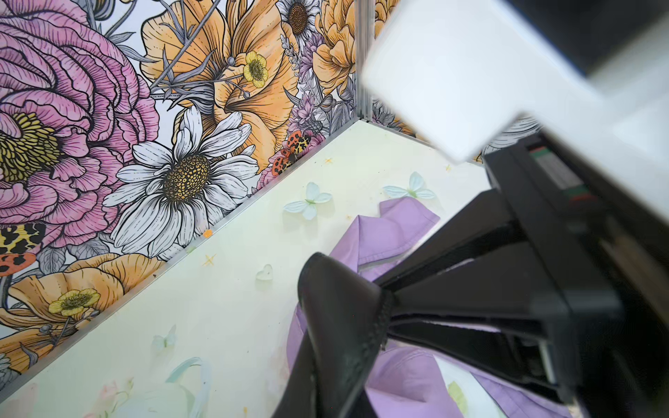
distance the surface at (591, 213) to the surface at (143, 224) (centimetres): 59.2
the surface at (230, 361) observed depth (centimetres): 38.5
camera-to-surface at (326, 56) distance (centimetres): 61.9
